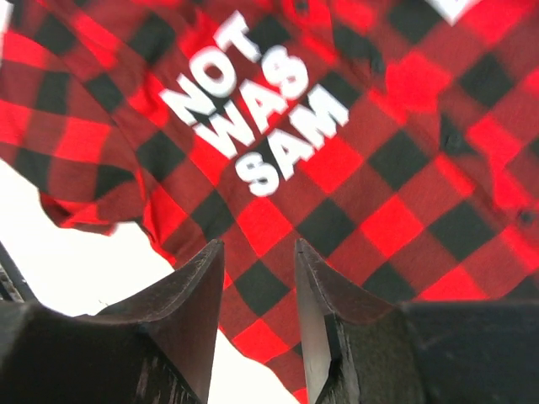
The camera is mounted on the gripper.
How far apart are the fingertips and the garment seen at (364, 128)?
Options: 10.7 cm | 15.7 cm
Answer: 15.7 cm
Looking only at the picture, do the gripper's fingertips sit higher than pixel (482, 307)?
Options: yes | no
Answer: yes
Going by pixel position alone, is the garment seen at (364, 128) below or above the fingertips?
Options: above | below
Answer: above
